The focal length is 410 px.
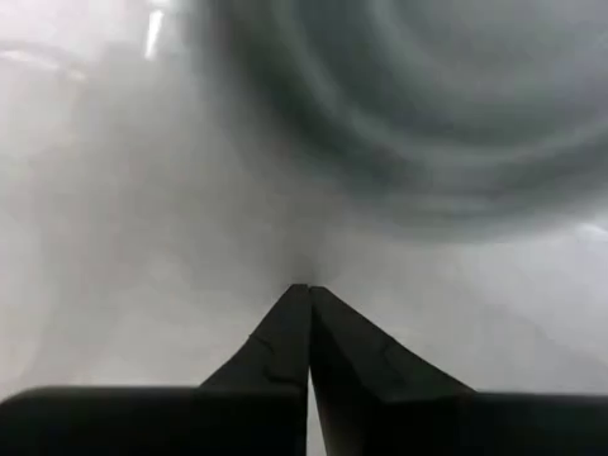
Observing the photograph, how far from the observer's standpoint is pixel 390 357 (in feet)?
0.223

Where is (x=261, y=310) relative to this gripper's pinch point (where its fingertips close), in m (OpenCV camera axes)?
(-0.014, 0.004, 0.003)

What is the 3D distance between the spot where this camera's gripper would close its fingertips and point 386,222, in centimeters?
2.9

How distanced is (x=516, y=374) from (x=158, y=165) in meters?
0.123

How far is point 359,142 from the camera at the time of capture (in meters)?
0.102

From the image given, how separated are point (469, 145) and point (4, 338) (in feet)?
0.435

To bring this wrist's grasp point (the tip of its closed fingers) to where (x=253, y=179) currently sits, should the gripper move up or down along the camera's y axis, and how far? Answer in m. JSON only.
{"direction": "up", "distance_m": 0.031}

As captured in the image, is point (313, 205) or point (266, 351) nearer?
point (266, 351)

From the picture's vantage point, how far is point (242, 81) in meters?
0.093

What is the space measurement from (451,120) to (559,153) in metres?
0.031

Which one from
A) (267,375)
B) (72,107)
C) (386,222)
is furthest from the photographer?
(386,222)

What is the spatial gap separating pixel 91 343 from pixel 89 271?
22 mm

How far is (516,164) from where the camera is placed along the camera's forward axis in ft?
0.359

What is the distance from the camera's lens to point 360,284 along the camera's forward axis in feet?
0.375

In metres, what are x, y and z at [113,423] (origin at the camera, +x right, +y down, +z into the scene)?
(-0.016, 0.017, 0.034)

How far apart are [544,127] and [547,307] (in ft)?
0.175

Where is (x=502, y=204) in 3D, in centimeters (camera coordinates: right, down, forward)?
(5.2, -0.6, 11.3)

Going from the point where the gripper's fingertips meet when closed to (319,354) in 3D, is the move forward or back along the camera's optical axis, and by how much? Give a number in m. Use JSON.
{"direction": "back", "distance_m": 0.023}

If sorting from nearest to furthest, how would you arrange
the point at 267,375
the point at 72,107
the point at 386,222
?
the point at 267,375
the point at 72,107
the point at 386,222

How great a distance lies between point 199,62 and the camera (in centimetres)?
9.0

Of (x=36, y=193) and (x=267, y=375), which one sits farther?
(x=36, y=193)

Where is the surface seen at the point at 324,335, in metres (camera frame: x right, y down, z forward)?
(0.004, 0.022, 0.083)

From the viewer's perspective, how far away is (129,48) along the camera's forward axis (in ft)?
0.286

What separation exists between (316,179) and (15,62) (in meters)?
0.073

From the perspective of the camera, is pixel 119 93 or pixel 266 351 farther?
pixel 119 93

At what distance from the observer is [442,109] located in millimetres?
102

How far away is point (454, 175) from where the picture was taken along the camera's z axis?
10.8cm
